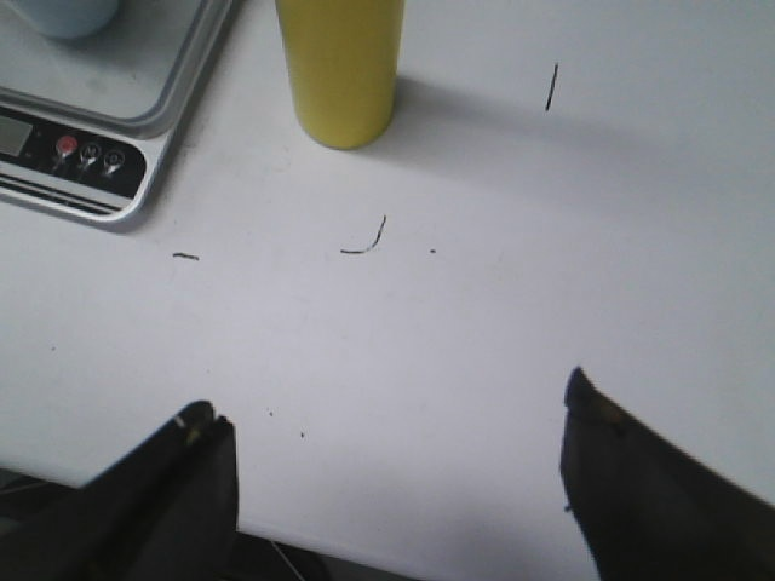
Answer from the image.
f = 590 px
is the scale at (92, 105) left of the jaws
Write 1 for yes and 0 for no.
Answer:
1
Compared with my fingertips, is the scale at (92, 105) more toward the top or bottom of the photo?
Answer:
top
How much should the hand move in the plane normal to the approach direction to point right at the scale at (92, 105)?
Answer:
16.9 centimeters left, 4.2 centimeters up
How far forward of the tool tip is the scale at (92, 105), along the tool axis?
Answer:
approximately 25.2 centimeters
